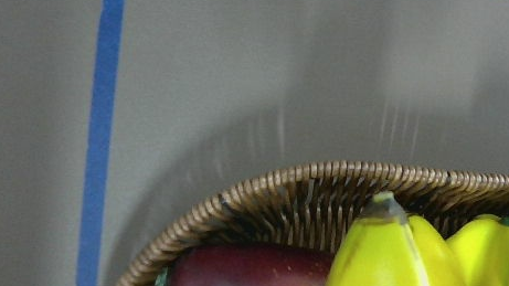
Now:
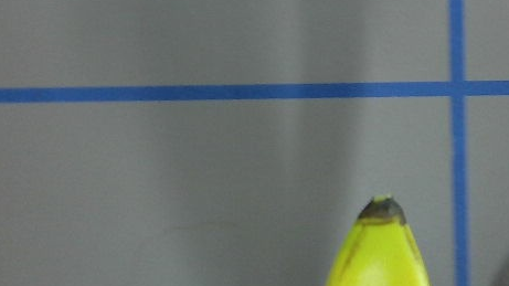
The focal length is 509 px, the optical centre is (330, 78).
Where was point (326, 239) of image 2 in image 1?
out of view
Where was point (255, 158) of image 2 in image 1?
out of view
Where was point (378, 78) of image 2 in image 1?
out of view
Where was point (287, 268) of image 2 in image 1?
out of view
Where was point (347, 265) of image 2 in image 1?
moved
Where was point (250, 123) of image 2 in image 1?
out of view
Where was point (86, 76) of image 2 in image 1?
out of view
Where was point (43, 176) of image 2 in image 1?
out of view
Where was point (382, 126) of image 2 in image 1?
out of view
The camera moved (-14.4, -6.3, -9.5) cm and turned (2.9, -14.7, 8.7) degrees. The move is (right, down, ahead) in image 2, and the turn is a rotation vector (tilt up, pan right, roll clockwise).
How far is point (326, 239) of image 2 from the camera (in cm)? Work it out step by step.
Same point in image 1: out of view, so can't triangulate
Estimated depth: about 35.5 cm
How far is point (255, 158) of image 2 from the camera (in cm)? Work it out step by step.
Same point in image 1: out of view, so can't triangulate
Estimated depth: about 35.0 cm
